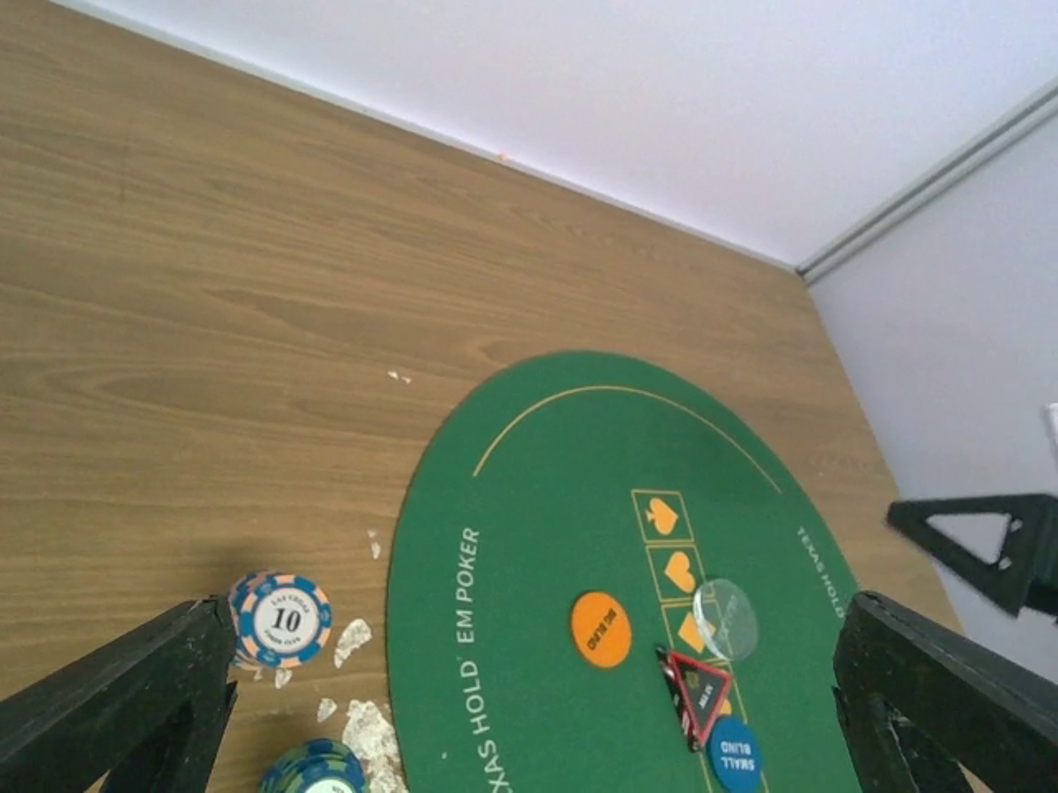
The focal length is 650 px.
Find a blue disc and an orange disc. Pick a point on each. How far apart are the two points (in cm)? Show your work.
Blue disc: pixel (733, 742), depth ≈ 44.5 cm
Orange disc: pixel (600, 623), depth ≈ 43.2 cm
Difference across the image ≈ 12.8 cm
Depth difference = 44.5 - 43.2 = 1.3 cm
Distance = sqrt(difference across the image^2 + depth difference^2) = sqrt(12.8^2 + 1.3^2) = 12.9 cm
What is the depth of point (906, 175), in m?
0.81
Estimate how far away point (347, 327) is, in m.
0.44
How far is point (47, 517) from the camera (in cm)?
29.4
